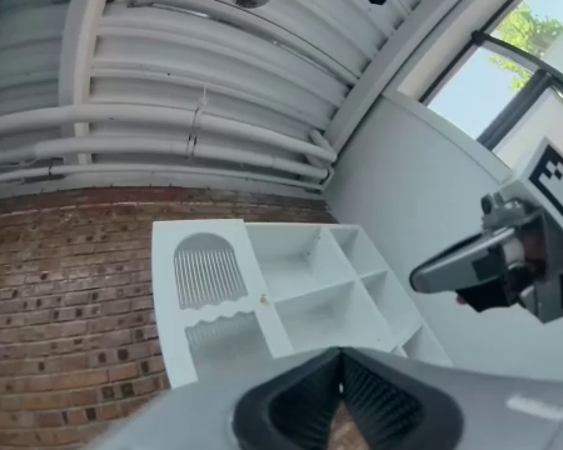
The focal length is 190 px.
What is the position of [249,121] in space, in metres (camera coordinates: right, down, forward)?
(-0.260, -0.773, 1.396)

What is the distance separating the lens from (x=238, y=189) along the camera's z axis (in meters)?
1.382

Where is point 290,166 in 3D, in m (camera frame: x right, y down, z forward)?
(0.056, -0.403, 1.312)

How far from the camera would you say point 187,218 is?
3.424ft

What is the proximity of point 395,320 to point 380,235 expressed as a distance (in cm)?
62.9

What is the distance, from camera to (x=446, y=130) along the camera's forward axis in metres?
0.837

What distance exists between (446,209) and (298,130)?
128.6cm

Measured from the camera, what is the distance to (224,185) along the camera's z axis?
131.9 cm

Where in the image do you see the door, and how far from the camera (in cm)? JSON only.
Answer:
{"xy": [208, 294], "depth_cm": 49.1}

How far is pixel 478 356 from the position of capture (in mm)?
499

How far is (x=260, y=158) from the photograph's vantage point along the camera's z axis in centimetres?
120.3

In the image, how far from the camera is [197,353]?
0.395 meters

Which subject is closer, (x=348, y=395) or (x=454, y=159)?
(x=348, y=395)

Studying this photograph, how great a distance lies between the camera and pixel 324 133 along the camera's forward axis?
5.264 ft

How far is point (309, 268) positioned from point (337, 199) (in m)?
0.867

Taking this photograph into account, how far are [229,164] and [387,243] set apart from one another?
1.178m

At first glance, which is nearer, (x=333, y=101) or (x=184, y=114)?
(x=184, y=114)

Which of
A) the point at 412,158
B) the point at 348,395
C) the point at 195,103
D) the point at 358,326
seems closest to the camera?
the point at 348,395
